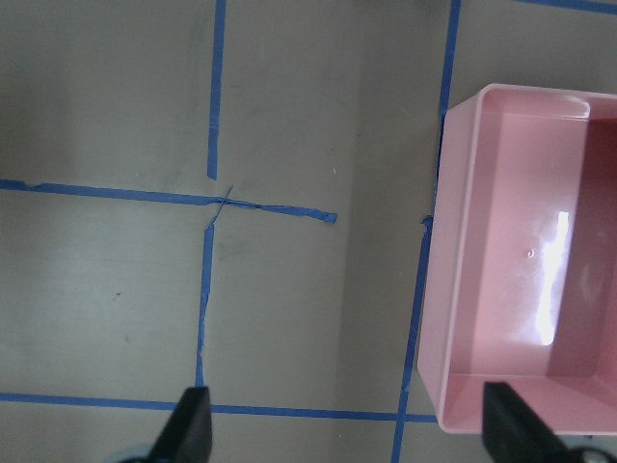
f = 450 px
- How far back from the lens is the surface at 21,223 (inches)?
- 18.3 inches.
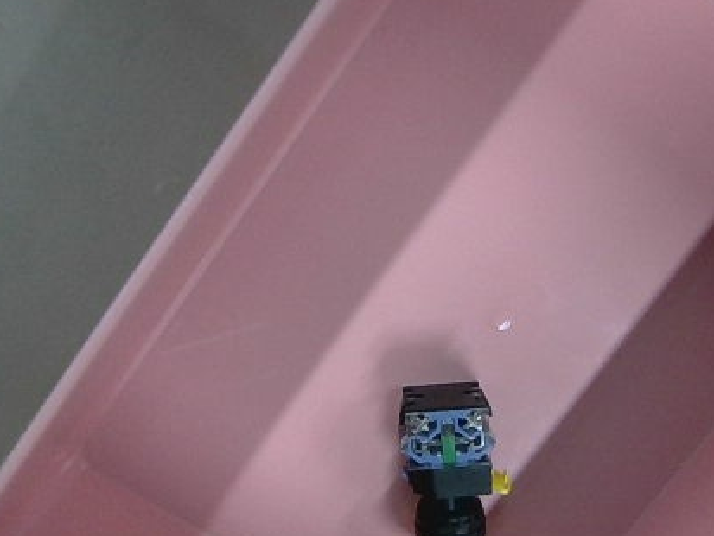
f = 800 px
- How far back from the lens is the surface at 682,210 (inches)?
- 12.5 inches.
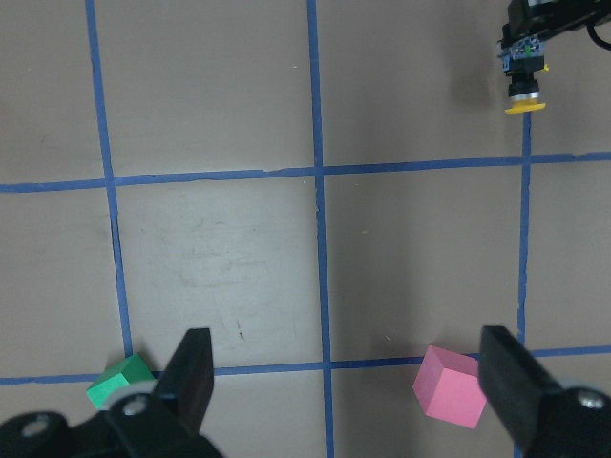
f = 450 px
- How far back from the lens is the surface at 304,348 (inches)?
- 21.4 inches.
